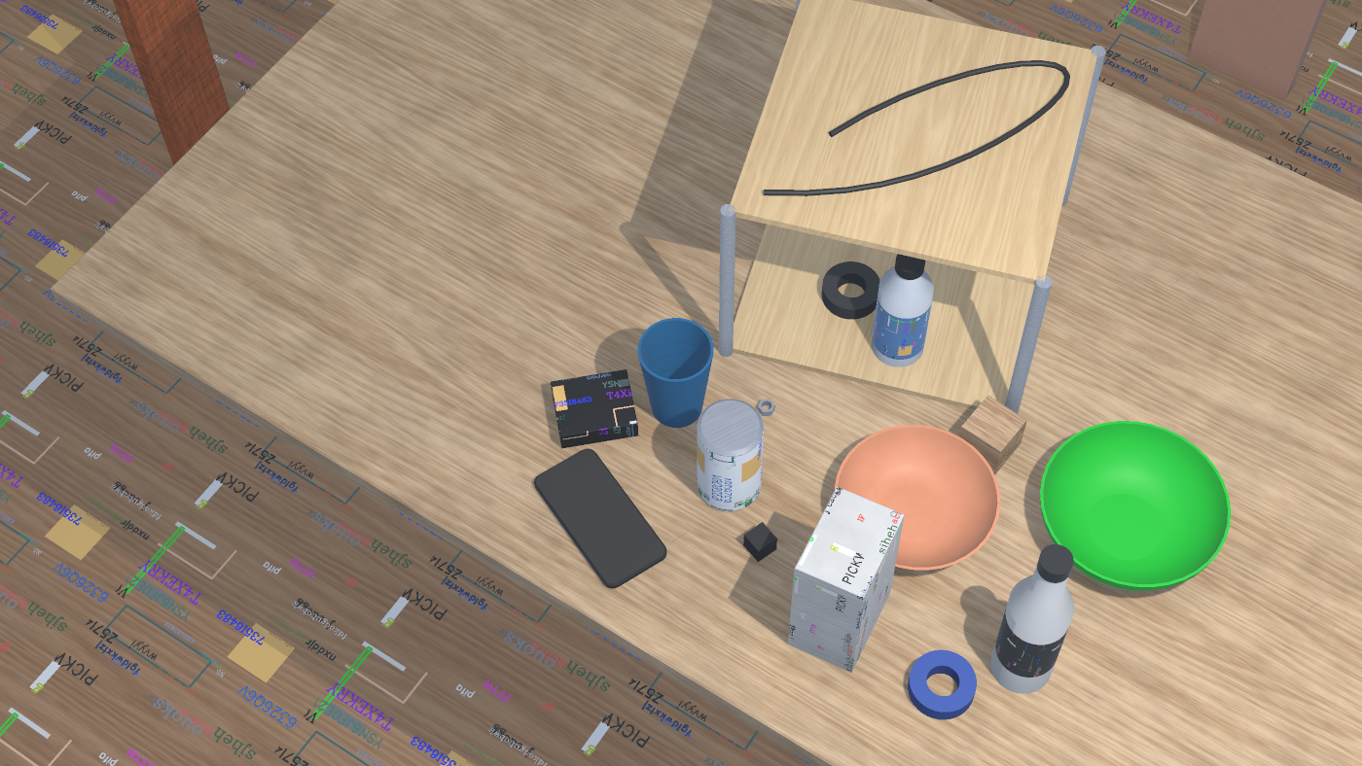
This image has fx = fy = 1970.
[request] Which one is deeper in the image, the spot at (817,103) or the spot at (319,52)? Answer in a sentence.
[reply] The spot at (319,52) is deeper.
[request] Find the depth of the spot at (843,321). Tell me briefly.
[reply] Approximately 214 centimetres.
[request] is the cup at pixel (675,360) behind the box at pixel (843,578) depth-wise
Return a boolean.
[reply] true
